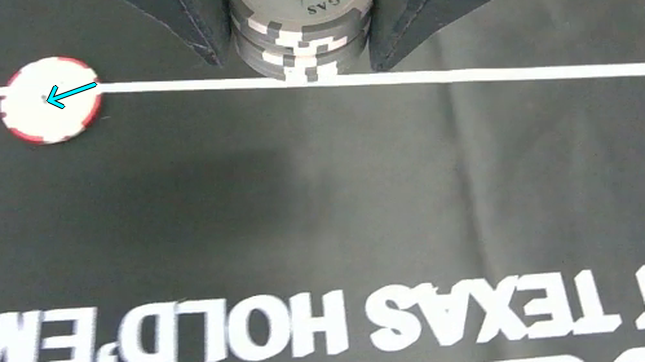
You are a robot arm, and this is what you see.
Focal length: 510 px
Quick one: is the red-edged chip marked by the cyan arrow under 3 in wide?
Yes
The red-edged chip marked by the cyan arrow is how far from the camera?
8.6 in
